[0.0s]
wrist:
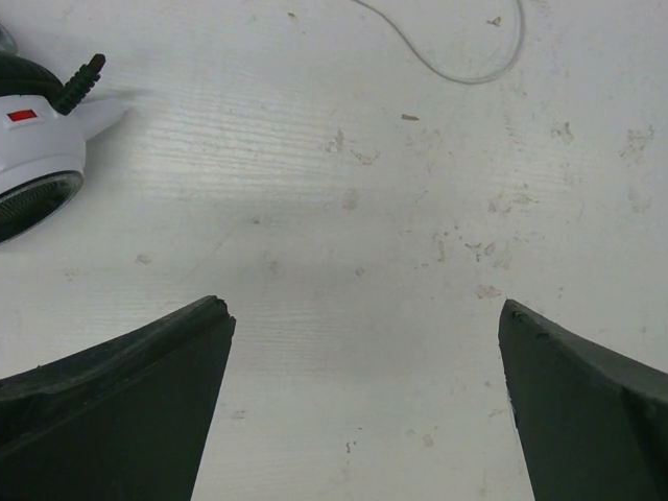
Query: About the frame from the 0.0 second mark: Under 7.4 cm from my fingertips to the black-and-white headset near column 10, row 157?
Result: nope
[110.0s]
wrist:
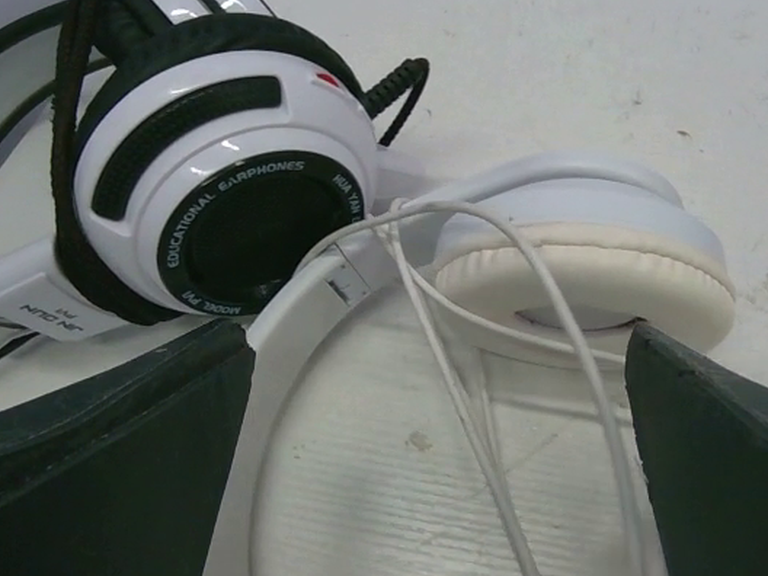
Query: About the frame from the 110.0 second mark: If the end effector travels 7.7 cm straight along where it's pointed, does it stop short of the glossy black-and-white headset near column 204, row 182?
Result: nope
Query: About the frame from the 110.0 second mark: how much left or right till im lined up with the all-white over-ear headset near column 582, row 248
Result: Looks like 3.8 cm right.
